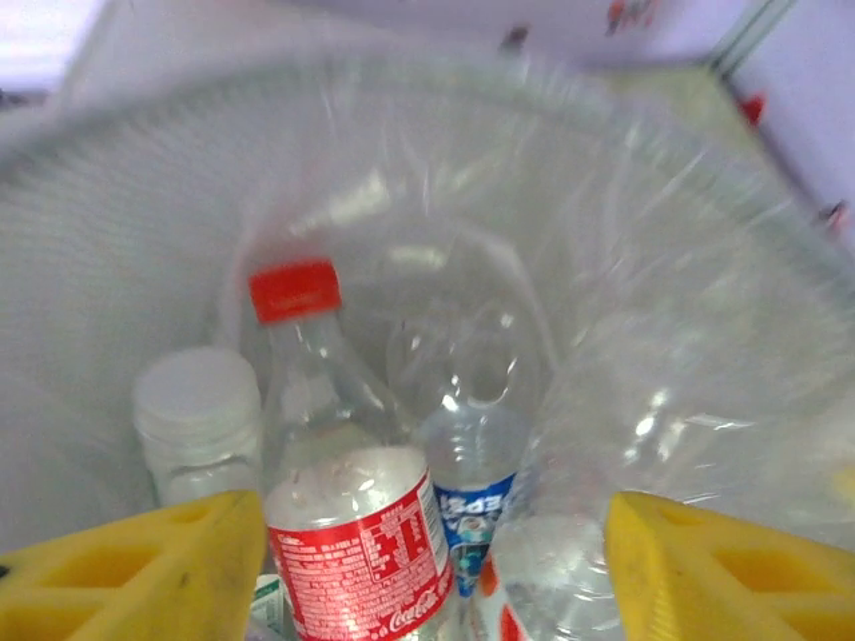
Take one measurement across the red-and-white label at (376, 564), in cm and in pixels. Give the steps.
Real span ≈ 5.7 cm
Opposite edges: (288, 590), (447, 544)
Span in the image = √((447 - 288)² + (590 - 544)²) = 166 px
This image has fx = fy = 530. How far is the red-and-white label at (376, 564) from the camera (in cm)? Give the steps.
Distance = focal length × real span / span in the image = 530 × 5.7 / 166 = 18.2 cm
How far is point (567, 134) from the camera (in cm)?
15.1
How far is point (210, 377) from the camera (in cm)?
18.5
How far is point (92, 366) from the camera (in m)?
0.143
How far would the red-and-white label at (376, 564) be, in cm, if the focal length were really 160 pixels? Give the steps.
Distance = focal length × real span / span in the image = 160 × 5.7 / 166 = 5.5 cm
